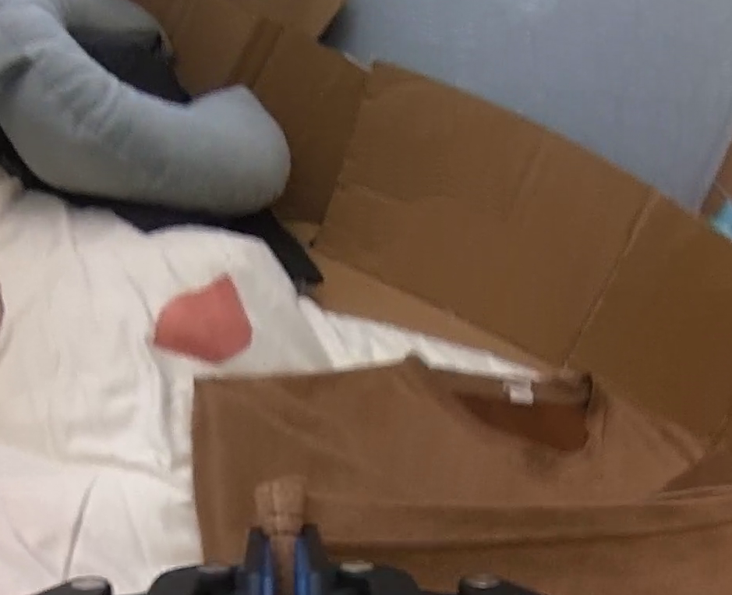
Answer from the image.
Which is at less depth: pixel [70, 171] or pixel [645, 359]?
pixel [70, 171]

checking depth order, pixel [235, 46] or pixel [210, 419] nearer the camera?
pixel [210, 419]

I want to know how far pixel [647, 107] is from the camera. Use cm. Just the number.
52.2

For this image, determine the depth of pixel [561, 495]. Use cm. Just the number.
38.3

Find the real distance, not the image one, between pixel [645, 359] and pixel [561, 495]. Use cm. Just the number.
25.7

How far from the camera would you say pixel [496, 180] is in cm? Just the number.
54.9

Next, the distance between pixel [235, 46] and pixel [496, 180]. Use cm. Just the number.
27.9

